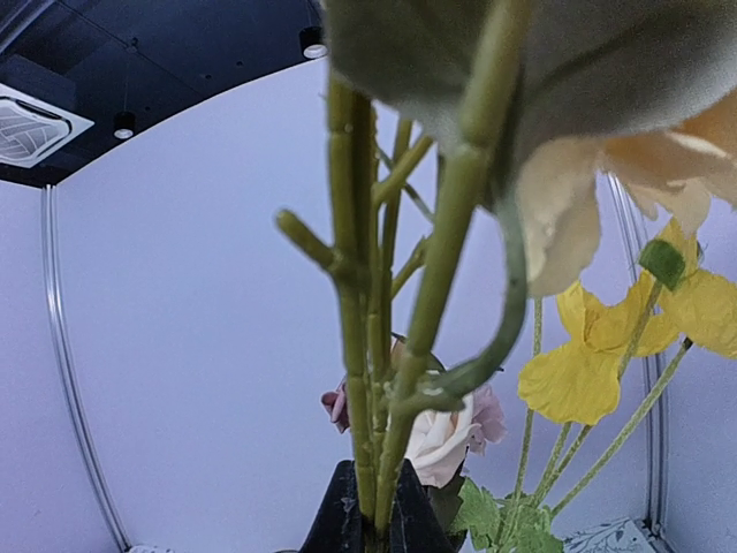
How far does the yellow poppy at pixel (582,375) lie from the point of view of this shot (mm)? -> 119 millimetres
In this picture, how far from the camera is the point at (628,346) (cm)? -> 11.2 centimetres
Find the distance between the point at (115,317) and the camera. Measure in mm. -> 712 millimetres
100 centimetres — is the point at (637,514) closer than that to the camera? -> yes
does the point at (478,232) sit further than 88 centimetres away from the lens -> no
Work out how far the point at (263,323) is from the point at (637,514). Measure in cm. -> 77.3 centimetres
